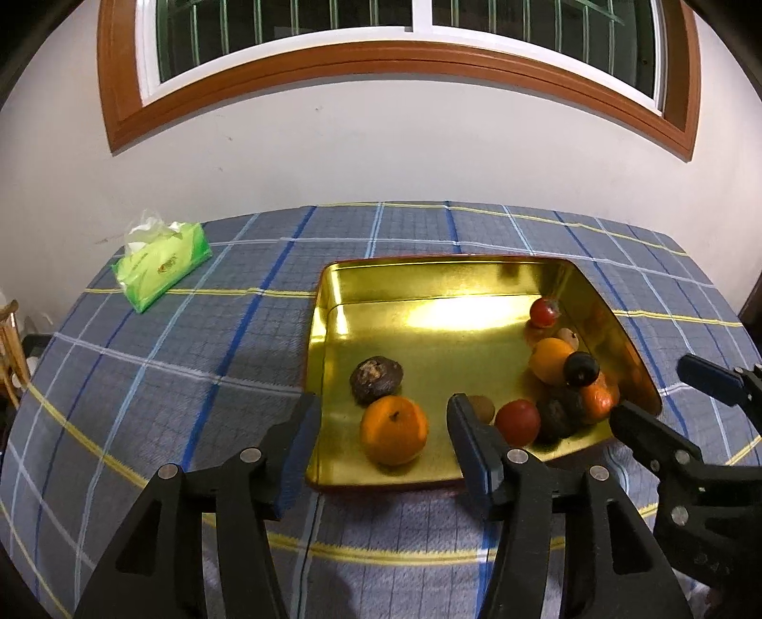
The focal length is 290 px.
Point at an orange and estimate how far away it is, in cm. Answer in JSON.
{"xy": [393, 426], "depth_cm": 15.5}
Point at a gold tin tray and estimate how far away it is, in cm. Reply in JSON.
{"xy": [448, 316], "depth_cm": 25.8}
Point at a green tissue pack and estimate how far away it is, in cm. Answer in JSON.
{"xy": [160, 252], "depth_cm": 27.7}
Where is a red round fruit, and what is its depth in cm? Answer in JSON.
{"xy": [517, 420], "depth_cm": 15.8}
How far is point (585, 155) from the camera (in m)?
0.448
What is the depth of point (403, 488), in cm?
11.8
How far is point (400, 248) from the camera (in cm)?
34.1
